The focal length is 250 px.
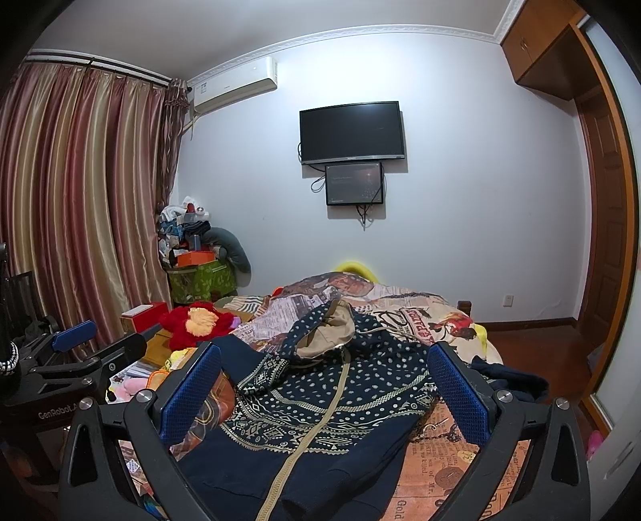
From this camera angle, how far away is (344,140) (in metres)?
1.567

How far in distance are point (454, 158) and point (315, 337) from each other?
159.4 centimetres

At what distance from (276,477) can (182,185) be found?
8.395 ft

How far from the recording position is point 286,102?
1.665m

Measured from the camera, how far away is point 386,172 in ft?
5.288

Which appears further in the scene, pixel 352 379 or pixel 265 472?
pixel 352 379

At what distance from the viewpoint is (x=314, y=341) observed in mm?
645

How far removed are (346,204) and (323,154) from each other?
0.408m

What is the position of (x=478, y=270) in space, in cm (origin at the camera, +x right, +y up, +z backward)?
(117.3, -0.1, -158.1)

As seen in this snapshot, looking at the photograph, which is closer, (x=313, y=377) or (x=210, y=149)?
(x=313, y=377)

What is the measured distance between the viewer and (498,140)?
1.310 metres

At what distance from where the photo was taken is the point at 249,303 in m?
1.327

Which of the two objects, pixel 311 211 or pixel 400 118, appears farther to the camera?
pixel 311 211

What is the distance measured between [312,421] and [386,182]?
1.611m

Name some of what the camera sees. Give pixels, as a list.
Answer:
- bed [449,473]

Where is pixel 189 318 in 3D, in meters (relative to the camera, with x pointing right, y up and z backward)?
(-0.493, -0.178, -0.801)

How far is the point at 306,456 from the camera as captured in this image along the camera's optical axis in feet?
0.822

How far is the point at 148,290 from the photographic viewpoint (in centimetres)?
160.7
